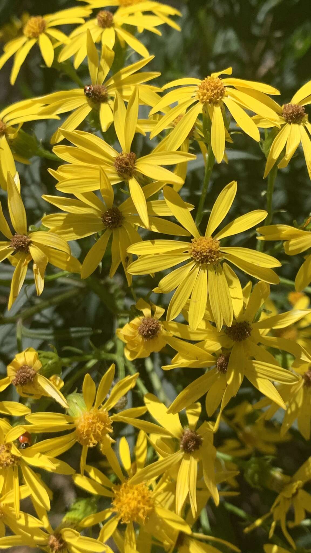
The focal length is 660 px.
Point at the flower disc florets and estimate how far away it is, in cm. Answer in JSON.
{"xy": [132, 502], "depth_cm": 19.3}
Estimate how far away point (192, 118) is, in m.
0.184
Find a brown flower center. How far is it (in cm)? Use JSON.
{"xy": [205, 250], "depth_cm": 18.1}
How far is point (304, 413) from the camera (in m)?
0.204
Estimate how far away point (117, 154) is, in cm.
18.6
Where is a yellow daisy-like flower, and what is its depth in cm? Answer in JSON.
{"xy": [203, 260], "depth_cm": 18.1}
